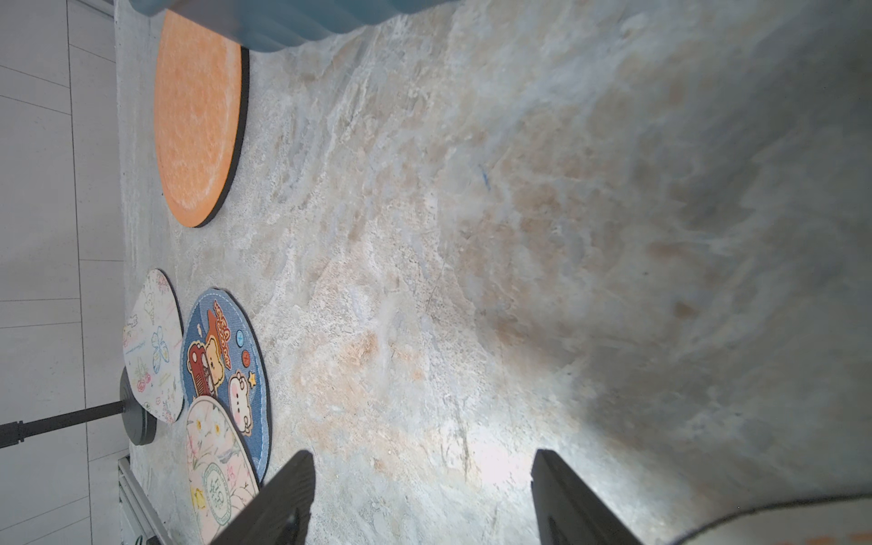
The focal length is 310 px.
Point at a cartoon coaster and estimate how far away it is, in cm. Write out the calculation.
Pixel: (152, 328)
Edge pixels: (150, 271), (154, 415)
Size in pixels = sqrt((154 - 150)^2 + (415 - 271)^2) = 144 px
True size ≈ 18.3 cm
Depth = focal length * true size / size in pixels = 310 * 18.3 / 144 = 39.4 cm
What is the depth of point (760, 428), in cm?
8.3
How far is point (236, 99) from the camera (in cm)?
23.9
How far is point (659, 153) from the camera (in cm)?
9.3
